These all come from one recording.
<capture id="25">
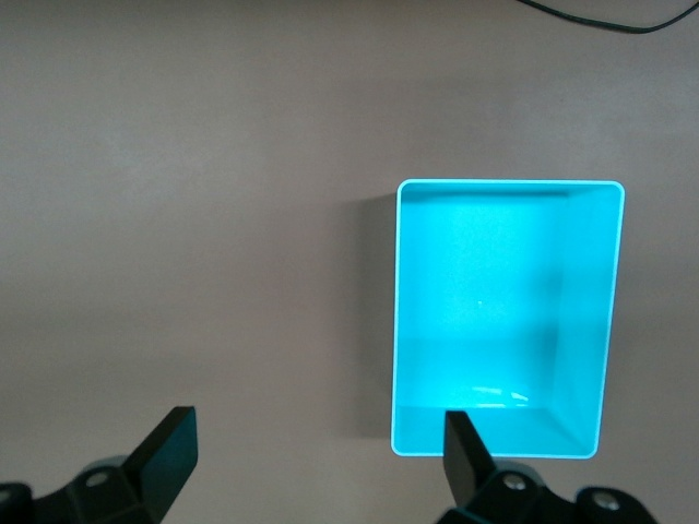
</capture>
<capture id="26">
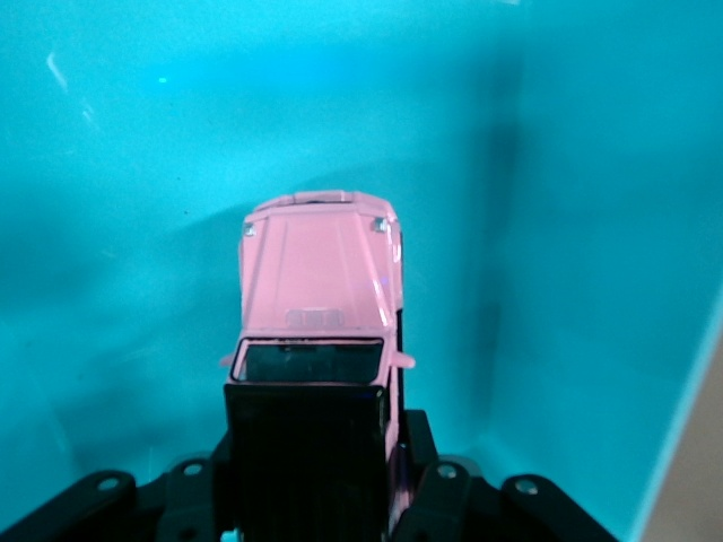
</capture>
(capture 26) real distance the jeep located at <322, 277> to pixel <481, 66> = 11.6 centimetres
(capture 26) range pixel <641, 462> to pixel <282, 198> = 16.1 centimetres
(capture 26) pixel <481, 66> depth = 17.7 centimetres
